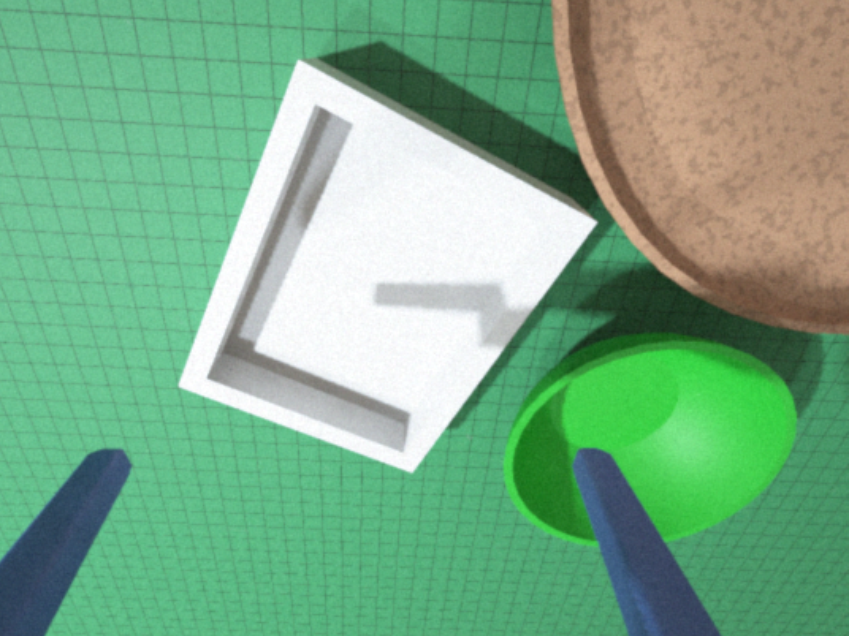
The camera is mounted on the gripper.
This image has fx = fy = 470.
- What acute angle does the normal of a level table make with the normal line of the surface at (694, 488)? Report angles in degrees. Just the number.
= 62
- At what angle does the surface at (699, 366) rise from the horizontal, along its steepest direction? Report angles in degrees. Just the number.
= 47
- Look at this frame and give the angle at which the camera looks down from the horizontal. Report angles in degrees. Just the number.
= 59
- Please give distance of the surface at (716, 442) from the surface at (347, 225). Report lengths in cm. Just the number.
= 16.0
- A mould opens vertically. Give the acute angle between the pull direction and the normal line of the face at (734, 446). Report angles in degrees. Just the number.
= 61
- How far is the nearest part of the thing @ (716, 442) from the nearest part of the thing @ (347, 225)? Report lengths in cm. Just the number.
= 1.7
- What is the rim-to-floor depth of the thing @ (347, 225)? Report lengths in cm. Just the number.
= 1.6
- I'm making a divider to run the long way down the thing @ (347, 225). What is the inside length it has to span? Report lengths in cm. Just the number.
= 9.7
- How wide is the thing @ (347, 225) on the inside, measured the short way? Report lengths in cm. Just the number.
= 7.4
